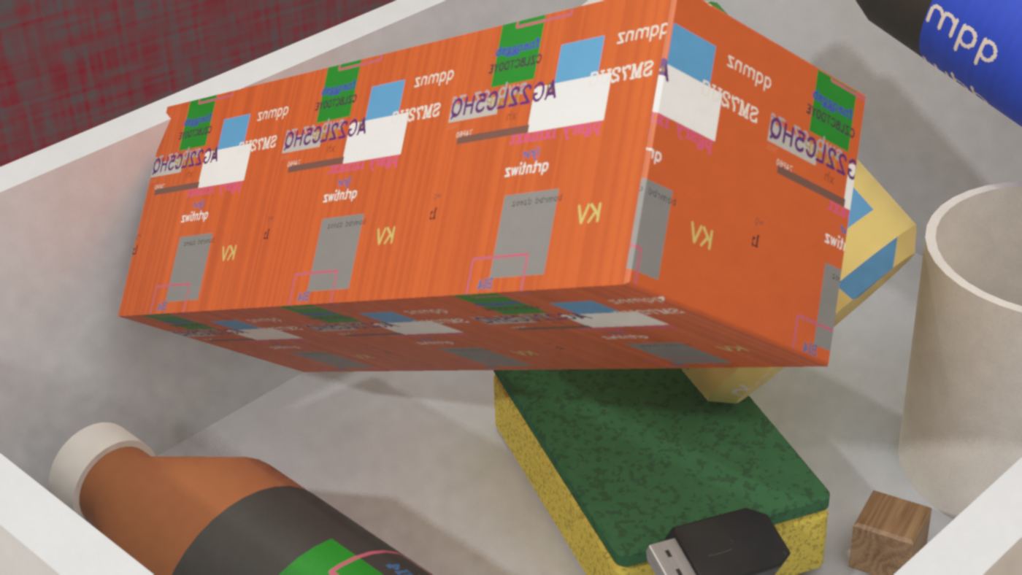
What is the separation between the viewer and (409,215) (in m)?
0.404

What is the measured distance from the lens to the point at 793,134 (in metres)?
0.379

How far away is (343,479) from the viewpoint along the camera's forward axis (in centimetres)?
54.6

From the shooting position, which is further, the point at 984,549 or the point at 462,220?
the point at 462,220

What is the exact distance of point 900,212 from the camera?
0.490m

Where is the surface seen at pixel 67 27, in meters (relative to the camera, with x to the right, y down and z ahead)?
(-0.270, -0.159, 1.014)

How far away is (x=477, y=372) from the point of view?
593 mm

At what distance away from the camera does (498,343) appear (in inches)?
16.97

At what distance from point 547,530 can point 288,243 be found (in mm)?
139

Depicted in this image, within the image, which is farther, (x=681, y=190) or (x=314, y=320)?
(x=314, y=320)

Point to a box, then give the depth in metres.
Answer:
(513, 203), 0.375 metres

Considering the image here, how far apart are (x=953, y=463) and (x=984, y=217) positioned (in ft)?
0.266

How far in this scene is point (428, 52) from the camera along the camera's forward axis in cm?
41.7

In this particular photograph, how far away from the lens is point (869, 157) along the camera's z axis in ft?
2.124

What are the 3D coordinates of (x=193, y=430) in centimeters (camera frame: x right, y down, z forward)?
(-10.8, 4.9, 56.7)

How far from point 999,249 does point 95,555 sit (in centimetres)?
32.1

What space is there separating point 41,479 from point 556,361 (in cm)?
18.5

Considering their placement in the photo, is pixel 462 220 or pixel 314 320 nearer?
pixel 462 220
